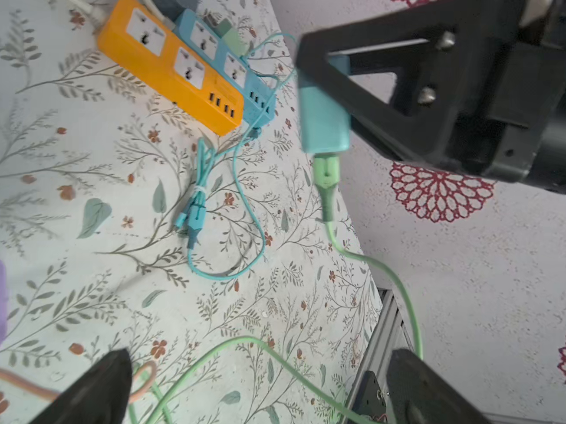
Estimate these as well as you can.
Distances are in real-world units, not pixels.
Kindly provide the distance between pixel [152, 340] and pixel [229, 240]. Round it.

approx. 12 centimeters

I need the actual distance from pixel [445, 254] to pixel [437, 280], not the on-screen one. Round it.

approx. 6 centimeters

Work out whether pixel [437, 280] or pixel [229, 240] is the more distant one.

pixel [437, 280]

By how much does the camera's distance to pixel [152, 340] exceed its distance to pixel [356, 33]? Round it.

approx. 11 centimeters

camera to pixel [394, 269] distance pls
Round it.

approx. 66 centimeters

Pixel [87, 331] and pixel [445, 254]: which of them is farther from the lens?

pixel [445, 254]

